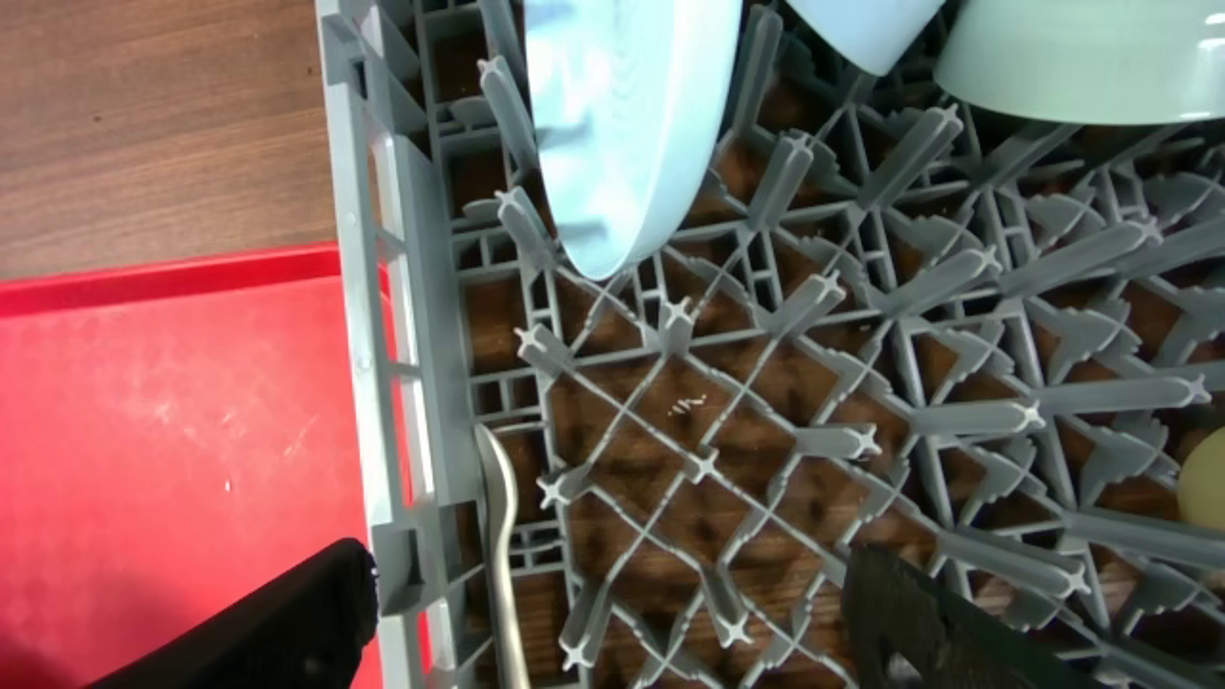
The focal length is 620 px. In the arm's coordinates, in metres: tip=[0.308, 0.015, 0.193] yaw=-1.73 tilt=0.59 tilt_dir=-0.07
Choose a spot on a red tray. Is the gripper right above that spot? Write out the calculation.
Red tray: at (180, 477)
Spot straight below the gripper: (633, 485)
Gap right in the image ≈ -0.231 m
Gap up in the image ≈ 0.000 m
Image right, in the arm's axes = (cos(yaw), sin(yaw)) = (cos(-1.73), sin(-1.73)) = (-0.159, -0.987)
Image up, in the arm's axes = (-sin(yaw), cos(yaw)) = (0.987, -0.159)
Move = gap right × image right + gap up × image up = -0.231 × (-0.159, -0.987) + 0.000 × (0.987, -0.159) = (0.037, 0.228) m
New position = tip + move = (0.308, 0.015) + (0.037, 0.228) = (0.345, 0.243) m
Length of the move = √(0.037² + 0.228²) = 0.231 m
Lined up (within 0.02 m)? 0.231 ≥ 0.02, so no
